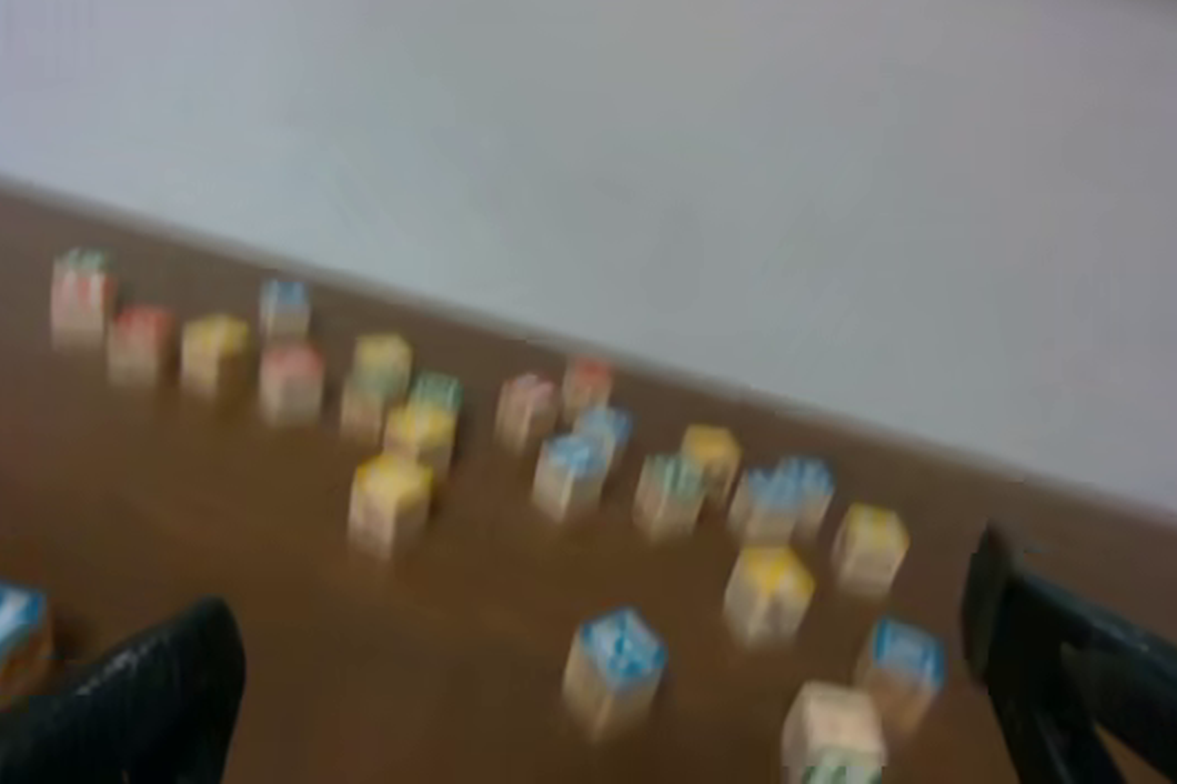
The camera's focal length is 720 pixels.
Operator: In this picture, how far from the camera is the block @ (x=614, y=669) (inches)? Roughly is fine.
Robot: 11 inches
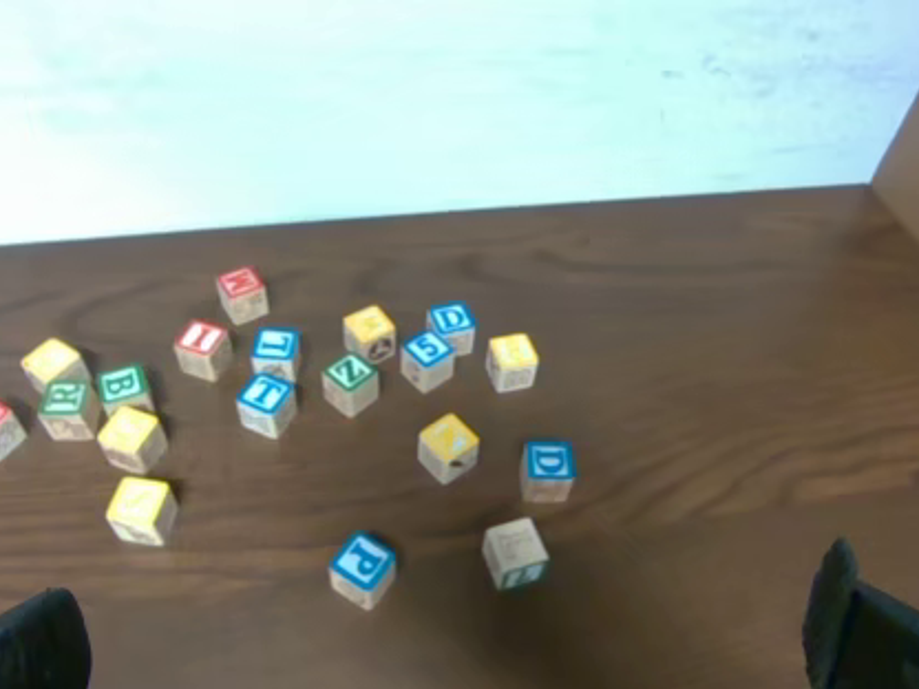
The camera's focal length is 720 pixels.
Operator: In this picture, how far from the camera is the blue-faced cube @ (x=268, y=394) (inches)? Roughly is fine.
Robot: 20 inches
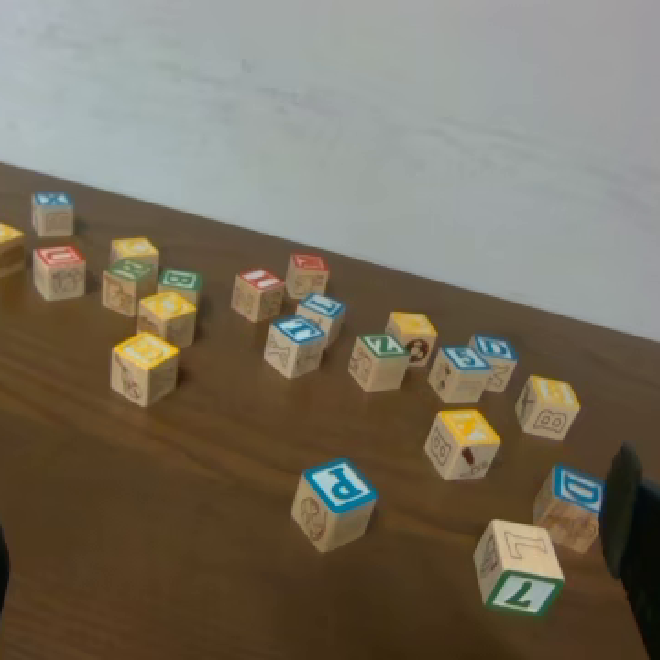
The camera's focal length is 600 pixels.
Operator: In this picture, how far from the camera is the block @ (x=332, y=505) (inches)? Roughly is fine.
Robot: 11 inches
